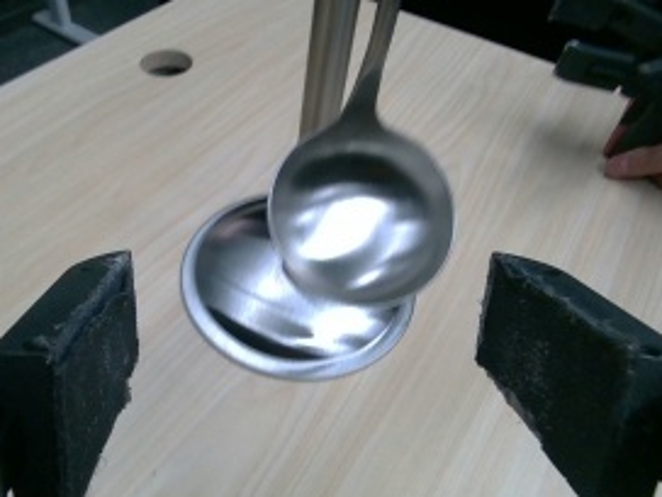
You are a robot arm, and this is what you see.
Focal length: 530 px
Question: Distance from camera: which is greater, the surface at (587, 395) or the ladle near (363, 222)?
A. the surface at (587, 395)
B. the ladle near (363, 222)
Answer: B

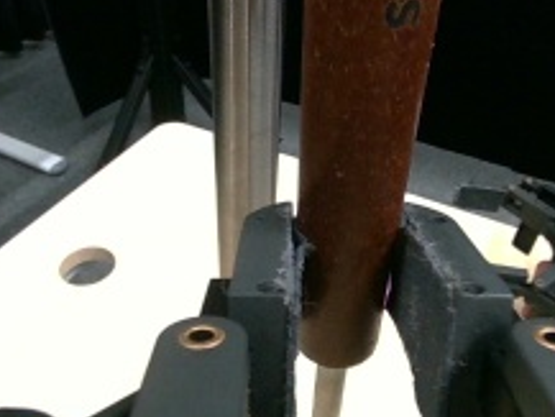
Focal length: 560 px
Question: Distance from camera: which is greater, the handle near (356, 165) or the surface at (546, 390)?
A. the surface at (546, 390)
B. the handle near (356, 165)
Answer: B

